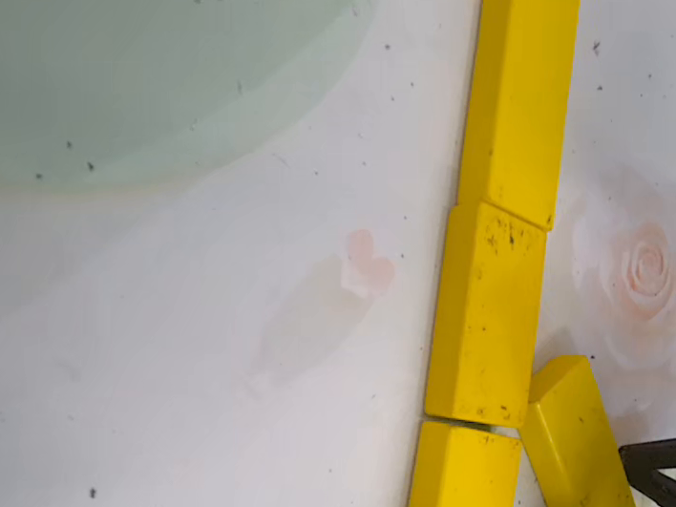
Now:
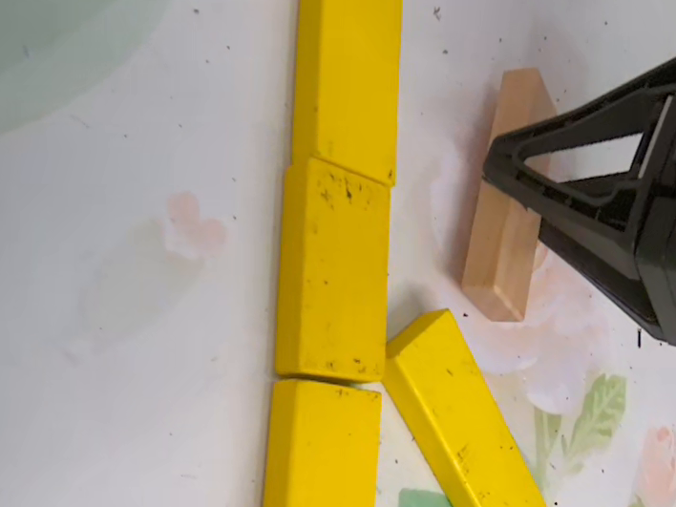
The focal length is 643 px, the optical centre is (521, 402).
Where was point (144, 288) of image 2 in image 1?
[321, 326]
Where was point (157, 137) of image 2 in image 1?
[344, 175]
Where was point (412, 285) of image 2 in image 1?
[555, 328]
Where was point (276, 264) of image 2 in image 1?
[435, 303]
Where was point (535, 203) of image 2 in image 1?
moved
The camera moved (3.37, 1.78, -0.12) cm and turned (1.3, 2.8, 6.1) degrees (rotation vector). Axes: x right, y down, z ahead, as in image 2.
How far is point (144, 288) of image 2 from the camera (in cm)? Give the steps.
In image 1: (321, 326)
Lens distortion: small, but non-square pixels can throw off triangulation
Depth by eye ≈ 15.8 cm
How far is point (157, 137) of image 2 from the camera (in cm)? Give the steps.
In image 1: (344, 175)
Lens distortion: small, but non-square pixels can throw off triangulation
Depth by eye ≈ 16.1 cm
